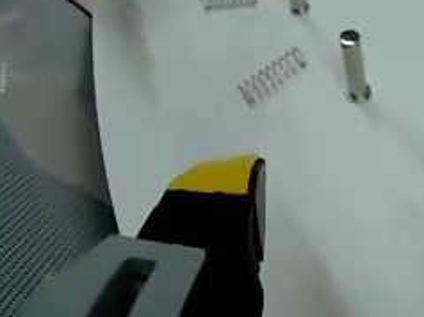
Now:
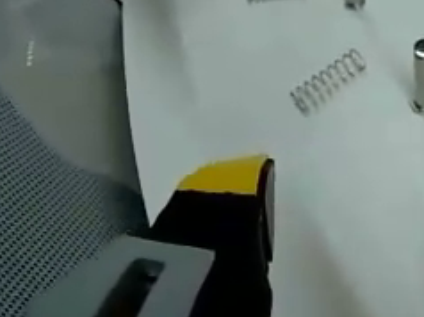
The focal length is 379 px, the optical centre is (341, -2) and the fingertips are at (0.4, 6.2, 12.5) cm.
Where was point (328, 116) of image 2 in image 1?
[274, 107]
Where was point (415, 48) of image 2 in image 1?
[341, 38]
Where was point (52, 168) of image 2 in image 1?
[28, 177]
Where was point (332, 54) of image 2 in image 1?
[276, 52]
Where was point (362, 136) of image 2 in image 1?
[304, 124]
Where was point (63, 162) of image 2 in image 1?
[38, 172]
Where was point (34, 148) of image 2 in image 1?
[11, 158]
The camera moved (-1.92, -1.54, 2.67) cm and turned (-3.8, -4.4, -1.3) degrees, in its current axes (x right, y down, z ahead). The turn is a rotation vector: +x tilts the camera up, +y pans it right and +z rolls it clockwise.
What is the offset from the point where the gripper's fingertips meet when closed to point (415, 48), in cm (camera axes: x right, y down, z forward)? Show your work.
Match in image 1: (341, 38)
Lens distortion: small
Without the rotation = (341, 38) rotated by (3.8, 4.4, 1.3) degrees = (369, 13)
Parallax in x = 369 - 415 = -46 px
Pixels from centre = 369 - 341 = 28 px
Depth = (focal length · move right - pixels from centre · move ahead) / parallax = (379 · (-1.92) - 28 · 2.67) / (-46) = (-727.68 - 74.76) / (-46) = -802.44 / (-46) = 17.4 cm
Right of the camera = (x - centre x) · depth / focal length = (415 - 341) · 17.4 / 379 = 3.4 cm
Down from the camera = (y - centre y) · depth / focal length = (48 - (-2)) · 17.4 / 379 = 2.3 cm
From the fingertips = (right, down, depth) - fingertips = (3.4, 2.3, 17.4) - (0.4, 6.2, 12.5) = (3.0, -3.9, 4.9) cm
If I closed now, would that point be between the fingertips? no
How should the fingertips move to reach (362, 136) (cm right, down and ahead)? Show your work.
Match in image 1: (304, 124)
Lens distortion: small
Without the rotation = (304, 124) rotated by (3.8, 4.4, 1.3) degrees = (331, 96)
Parallax in y = 96 - 136 = -40 px
Pixels from centre = 96 - (-2) = 98 px
Depth = (focal length · move down - pixels from centre · move ahead) / parallax = (379 · (-1.54) - 98 · 2.67) / (-40) = (-583.66 - 261.66) / (-40) = -845.32 / (-40) = 21.1 cm
Right of the camera ≈ 1.2 cm
Down from the camera ≈ 8.1 cm
From the fingertips = (right, down, depth) - fingertips = (1.2, 8.1, 21.1) - (0.4, 6.2, 12.5) = (0.8, 1.9, 8.6) cm
If I closed now, would that point be between the fingertips? no
